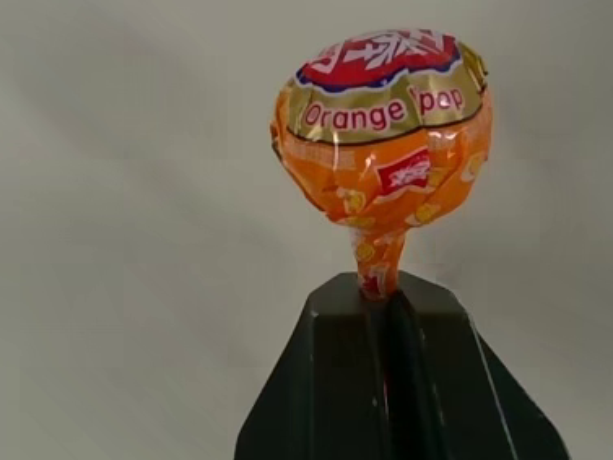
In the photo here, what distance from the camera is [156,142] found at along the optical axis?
0.433ft

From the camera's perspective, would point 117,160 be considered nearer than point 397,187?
No

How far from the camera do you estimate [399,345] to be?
7.8 centimetres

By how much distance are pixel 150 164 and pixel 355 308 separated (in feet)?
0.22

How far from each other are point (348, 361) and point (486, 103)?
0.04 metres

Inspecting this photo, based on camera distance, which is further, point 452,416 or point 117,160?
point 117,160

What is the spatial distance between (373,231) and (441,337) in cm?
1.7

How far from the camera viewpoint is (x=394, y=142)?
0.08 meters

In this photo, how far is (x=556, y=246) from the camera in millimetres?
113

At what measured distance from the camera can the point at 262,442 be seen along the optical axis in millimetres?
64

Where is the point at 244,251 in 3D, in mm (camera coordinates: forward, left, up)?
(126, 12, -4)

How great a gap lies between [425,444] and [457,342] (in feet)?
0.04

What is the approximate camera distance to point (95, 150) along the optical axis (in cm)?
13.4

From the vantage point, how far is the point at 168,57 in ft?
0.43

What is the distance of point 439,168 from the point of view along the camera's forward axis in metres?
0.08

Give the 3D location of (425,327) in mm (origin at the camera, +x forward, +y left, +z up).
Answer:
(76, -14, -12)

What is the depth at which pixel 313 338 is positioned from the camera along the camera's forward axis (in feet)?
0.25

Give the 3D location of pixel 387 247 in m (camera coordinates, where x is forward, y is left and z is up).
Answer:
(0.084, -0.011, -0.002)

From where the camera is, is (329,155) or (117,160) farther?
(117,160)

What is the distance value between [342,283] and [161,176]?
0.185 feet

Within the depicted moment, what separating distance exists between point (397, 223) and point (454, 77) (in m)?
0.02
